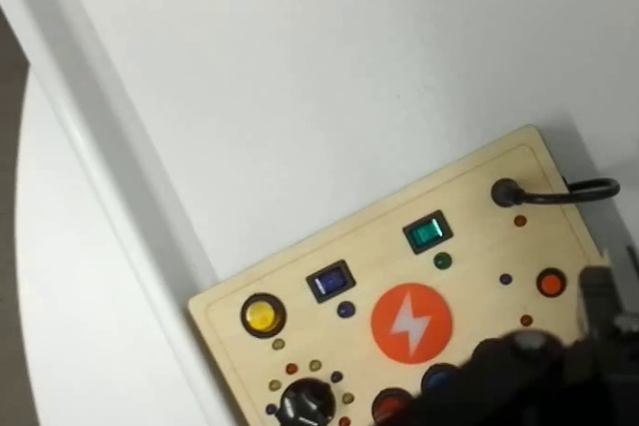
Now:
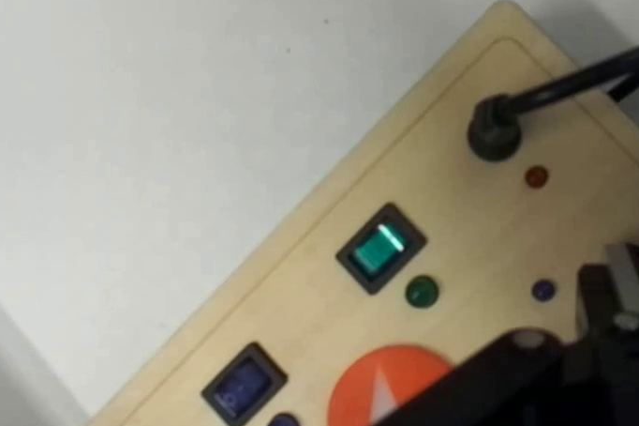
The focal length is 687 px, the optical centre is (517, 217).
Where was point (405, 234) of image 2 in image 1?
[443, 228]
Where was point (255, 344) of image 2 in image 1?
[343, 261]
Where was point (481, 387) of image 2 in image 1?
on the gripper
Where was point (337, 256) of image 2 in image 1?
[403, 229]
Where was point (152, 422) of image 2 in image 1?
[271, 286]
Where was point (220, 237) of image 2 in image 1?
[325, 189]
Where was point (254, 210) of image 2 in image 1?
[350, 180]
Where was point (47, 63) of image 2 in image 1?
[246, 53]
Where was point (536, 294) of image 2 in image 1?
[502, 280]
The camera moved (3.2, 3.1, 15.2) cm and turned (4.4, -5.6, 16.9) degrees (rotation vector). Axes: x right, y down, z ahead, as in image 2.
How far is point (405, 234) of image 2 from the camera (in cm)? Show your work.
Same point in image 1: (443, 228)
Lens distortion: small
With the camera's turn undone = (443, 228) rotated by (-4.4, 5.6, -16.9) degrees = (523, 291)
Shift in x = 523 − 405 = 118 px
Pixels from centre = 523 − 517 = 6 px
Depth = (focal length × move right − pixels from centre × move ahead) / shift = (687 × 3.2 − 6 × 15.2) / 118 = (2198.4 − 91.2) / 118 = 2107.2 / 118 = 17.9 cm
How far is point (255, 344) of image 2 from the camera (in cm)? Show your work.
Same point in image 1: (343, 261)
Lens distortion: small
With the camera's turn undone = (343, 261) rotated by (-4.4, 5.6, -16.9) degrees = (438, 351)
Shift in x = 438 − 255 = 183 px
Pixels from centre = 438 − 517 = -79 px
Depth = (focal length × move right − pixels from centre × move ahead) / shift = (687 × 3.2 − (-79) × 15.2) / 183 = (2198.4 − (-1200.8)) / 183 = 3399.2 / 183 = 18.6 cm
